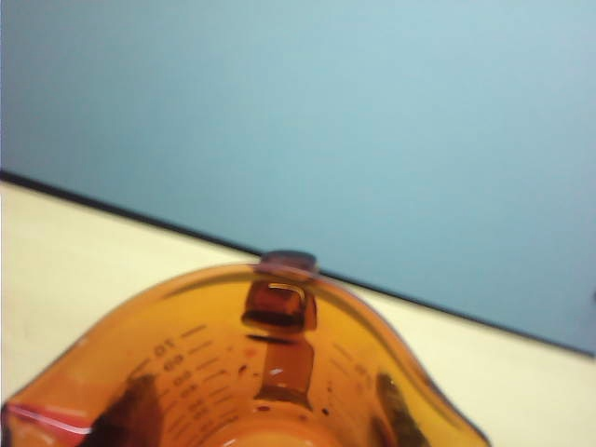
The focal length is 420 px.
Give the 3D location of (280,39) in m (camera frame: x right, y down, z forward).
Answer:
(-0.022, -0.177, 0.413)

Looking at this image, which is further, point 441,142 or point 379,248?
point 379,248

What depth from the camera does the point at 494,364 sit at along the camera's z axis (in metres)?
0.47

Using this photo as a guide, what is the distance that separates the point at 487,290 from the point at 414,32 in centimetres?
30.4

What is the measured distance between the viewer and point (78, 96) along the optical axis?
0.48 metres

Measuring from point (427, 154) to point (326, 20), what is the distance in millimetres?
166

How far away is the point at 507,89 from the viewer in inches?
15.85

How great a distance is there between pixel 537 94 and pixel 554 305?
25.3 centimetres

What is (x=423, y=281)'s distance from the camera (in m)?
0.52

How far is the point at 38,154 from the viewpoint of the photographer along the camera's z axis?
52.3 centimetres

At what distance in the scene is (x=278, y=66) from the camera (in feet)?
1.39

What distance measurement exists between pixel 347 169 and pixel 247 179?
0.384ft

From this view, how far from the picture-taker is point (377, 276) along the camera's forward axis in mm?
523

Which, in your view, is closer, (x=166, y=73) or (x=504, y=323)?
(x=166, y=73)

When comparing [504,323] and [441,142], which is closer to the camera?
[441,142]

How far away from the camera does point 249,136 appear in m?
0.47

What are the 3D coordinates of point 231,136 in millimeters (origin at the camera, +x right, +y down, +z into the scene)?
(-80, -95, 468)
